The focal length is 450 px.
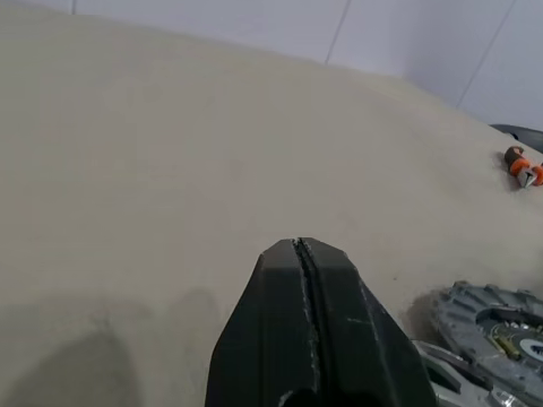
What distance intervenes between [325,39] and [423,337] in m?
0.615

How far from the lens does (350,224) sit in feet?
0.832

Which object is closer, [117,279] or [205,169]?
[117,279]

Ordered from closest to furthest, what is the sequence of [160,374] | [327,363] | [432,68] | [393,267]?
[327,363] < [160,374] < [393,267] < [432,68]

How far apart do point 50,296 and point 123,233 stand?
45mm

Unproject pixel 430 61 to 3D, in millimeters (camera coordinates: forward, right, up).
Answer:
(845, 298, 268)

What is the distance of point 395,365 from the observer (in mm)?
63

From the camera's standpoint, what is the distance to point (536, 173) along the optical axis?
46.5 cm

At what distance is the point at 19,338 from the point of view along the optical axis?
4.89 inches

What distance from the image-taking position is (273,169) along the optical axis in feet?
0.929

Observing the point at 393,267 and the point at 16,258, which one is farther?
the point at 393,267

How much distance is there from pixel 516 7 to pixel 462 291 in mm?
865

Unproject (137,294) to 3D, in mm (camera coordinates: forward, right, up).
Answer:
(154, -48, -32)

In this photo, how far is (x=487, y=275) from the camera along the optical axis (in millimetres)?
253

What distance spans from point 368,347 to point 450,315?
13.4 cm

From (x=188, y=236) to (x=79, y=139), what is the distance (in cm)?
9.2

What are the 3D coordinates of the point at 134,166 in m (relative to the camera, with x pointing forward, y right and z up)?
(0.229, -0.072, 0.019)

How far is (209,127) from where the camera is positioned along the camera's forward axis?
311 millimetres

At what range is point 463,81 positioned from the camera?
35.63 inches

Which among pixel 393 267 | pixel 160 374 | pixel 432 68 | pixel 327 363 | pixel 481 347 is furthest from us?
pixel 432 68

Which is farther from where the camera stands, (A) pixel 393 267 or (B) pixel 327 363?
(A) pixel 393 267

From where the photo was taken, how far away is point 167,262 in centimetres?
17.4
